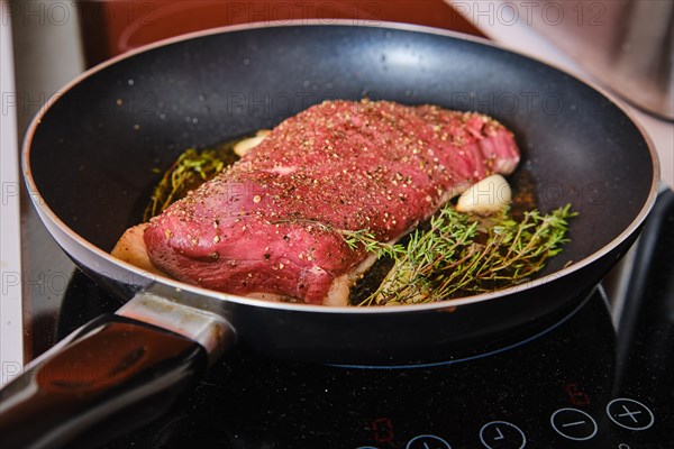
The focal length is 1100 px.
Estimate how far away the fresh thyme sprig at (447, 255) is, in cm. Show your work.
Edges: (351, 245), (571, 209)
Real size ≈ 8.9 cm
Size in the image = sqrt((571 - 351)^2 + (245 - 209)^2) = 223 px
Depth = focal length * real size / size in the image = 1100 * 8.9 / 223 = 43.9 cm
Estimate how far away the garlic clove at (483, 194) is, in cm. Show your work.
Edges: (456, 209), (508, 183)
Real size ≈ 2.6 cm
Size in the image = sqrt((508 - 456)^2 + (209 - 183)^2) = 58 px
Depth = focal length * real size / size in the image = 1100 * 2.6 / 58 = 49.3 cm
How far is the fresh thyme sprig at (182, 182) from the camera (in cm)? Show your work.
Edges: (143, 217), (234, 155)
Real size ≈ 5.0 cm
Size in the image = sqrt((234 - 143)^2 + (217 - 155)^2) = 110 px
Depth = focal length * real size / size in the image = 1100 * 5.0 / 110 = 50.0 cm
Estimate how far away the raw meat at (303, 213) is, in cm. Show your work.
Edges: (147, 251), (517, 146)
Real size ≈ 15.7 cm
Size in the image = sqrt((517 - 147)^2 + (251 - 146)^2) = 385 px
Depth = focal length * real size / size in the image = 1100 * 15.7 / 385 = 44.9 cm
